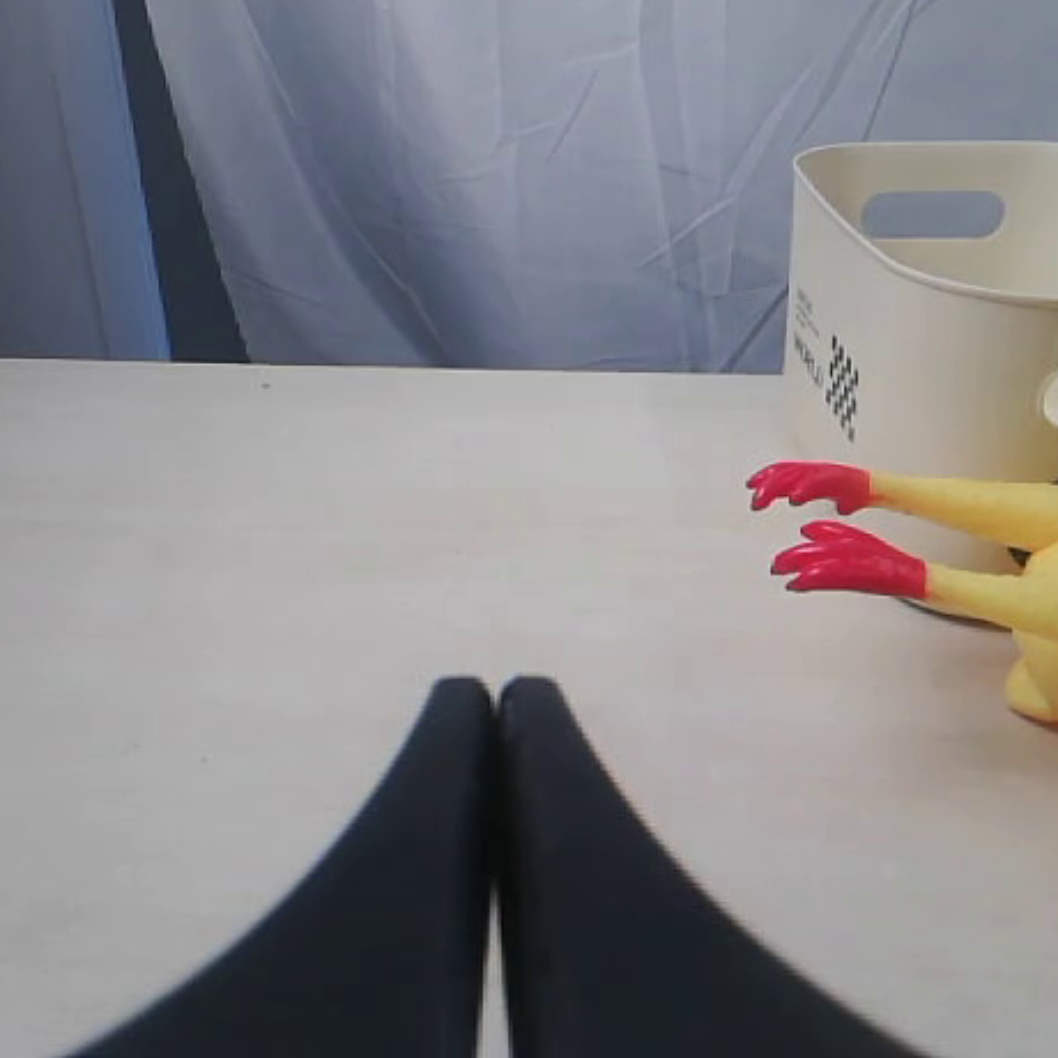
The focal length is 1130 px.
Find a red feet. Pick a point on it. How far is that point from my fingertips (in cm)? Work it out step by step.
Where the fingertips would meet: at (502, 756), depth ≈ 12.0 cm
Red feet: at (794, 481), depth ≈ 39.1 cm
Ahead = object depth - fingertip depth = 39.1 - 12.0 = 27.1 cm
Right of the fingertips ≈ 10.4 cm
Down from the fingertips ≈ -2.2 cm
Total distance = √(ahead² + right² + down²) = √(27.1² + 10.4² + (-2.2)²) = 29.1 cm
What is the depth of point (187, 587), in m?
0.494
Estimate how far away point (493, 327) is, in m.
0.897
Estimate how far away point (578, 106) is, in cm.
78.8
